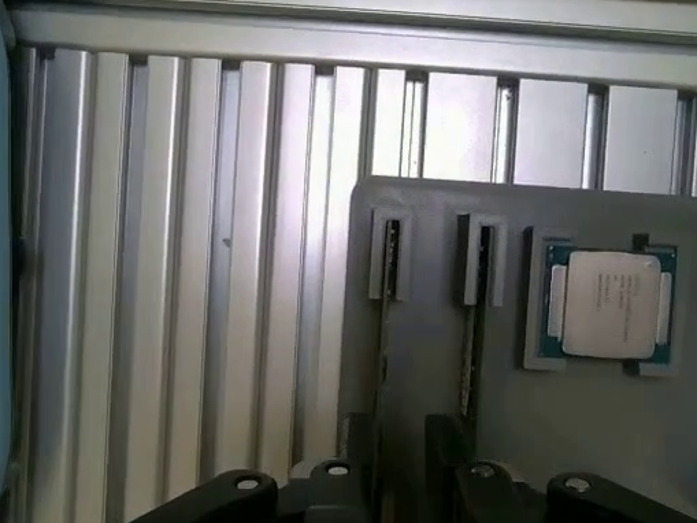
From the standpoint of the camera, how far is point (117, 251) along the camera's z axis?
23.6 cm

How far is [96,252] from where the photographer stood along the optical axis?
235 mm

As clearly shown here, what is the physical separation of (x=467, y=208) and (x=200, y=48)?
0.134m

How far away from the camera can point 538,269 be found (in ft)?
0.701

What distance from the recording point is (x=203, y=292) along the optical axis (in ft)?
0.772

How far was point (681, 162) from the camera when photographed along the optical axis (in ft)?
0.776

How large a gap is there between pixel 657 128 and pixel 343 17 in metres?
0.146

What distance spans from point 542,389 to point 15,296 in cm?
23.1

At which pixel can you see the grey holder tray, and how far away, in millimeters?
[426, 327], 226 millimeters

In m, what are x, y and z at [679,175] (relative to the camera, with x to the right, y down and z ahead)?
(0.148, -0.038, 0.237)

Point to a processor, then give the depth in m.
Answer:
(607, 303), 0.211 m

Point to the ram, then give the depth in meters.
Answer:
(385, 327), 0.213 meters

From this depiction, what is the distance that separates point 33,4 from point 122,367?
0.164 m

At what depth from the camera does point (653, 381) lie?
22.5cm

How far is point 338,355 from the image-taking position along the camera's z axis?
0.763ft

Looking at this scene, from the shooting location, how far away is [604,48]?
9.34 inches

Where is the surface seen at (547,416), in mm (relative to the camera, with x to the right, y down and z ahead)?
(84, 66, 226)
